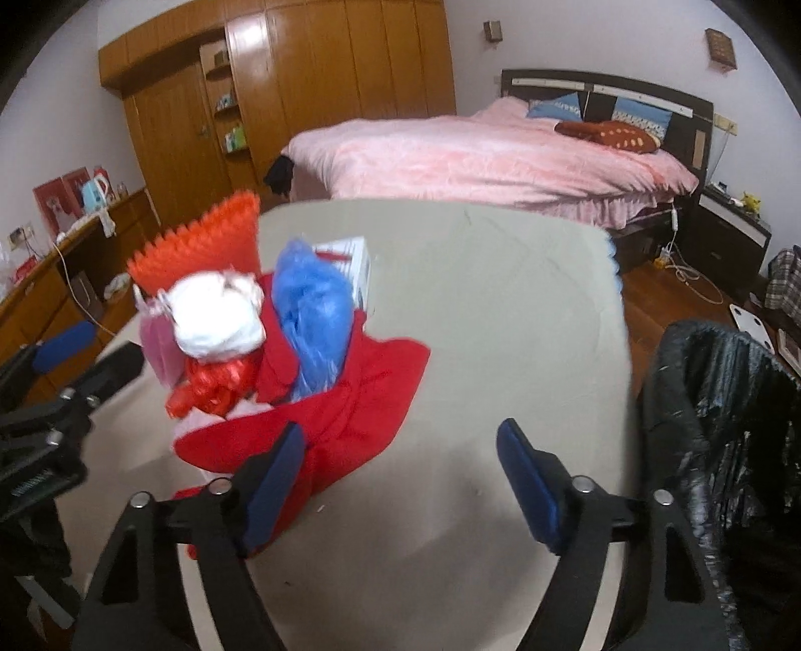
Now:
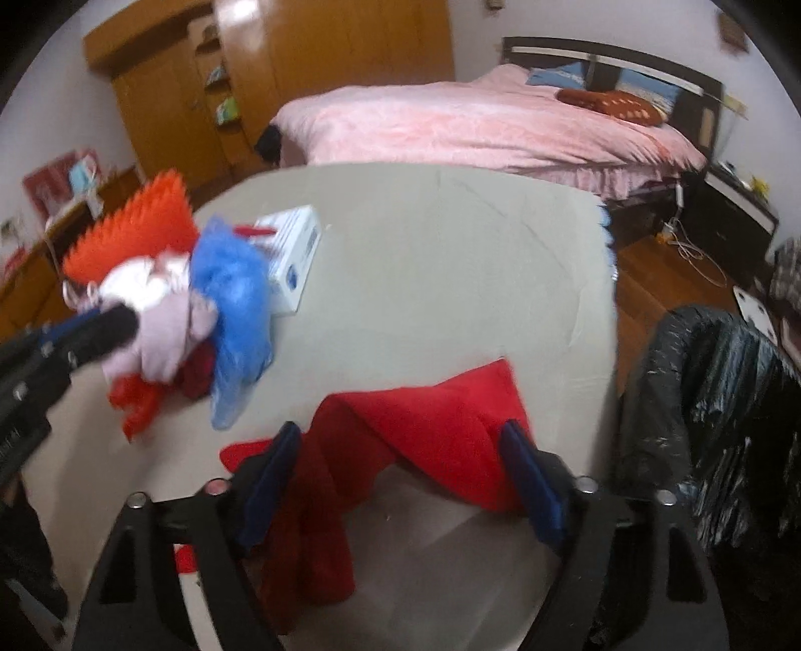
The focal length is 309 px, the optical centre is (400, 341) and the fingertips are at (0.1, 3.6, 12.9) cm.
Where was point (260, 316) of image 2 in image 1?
[346, 330]
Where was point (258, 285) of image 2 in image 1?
[346, 302]
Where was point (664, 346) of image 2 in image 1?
[670, 352]
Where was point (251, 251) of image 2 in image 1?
[337, 272]
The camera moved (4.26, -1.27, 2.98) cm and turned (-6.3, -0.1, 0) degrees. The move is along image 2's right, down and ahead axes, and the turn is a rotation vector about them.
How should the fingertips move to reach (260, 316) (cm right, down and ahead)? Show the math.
In image 1: (346, 330)
Lens distortion: too large to triangulate
Estimated depth ~ 15.1 cm
Right of the camera ~ -7.5 cm
Down from the camera ~ -1.4 cm
From the fingertips = (right, down, depth) - fingertips = (-7.5, -1.4, 15.1) - (0.1, 3.6, 12.9) = (-7.6, -5.0, 2.2) cm
Between the fingers? no
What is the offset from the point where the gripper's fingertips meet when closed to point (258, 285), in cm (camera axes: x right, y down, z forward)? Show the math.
In image 1: (346, 302)
Lens distortion: too large to triangulate
Estimated depth ~ 14.7 cm
Right of the camera ~ -7.4 cm
Down from the camera ~ -3.0 cm
From the fingertips = (right, down, depth) - fingertips = (-7.4, -3.0, 14.7) - (0.1, 3.6, 12.9) = (-7.5, -6.6, 1.8) cm
Between the fingers? no
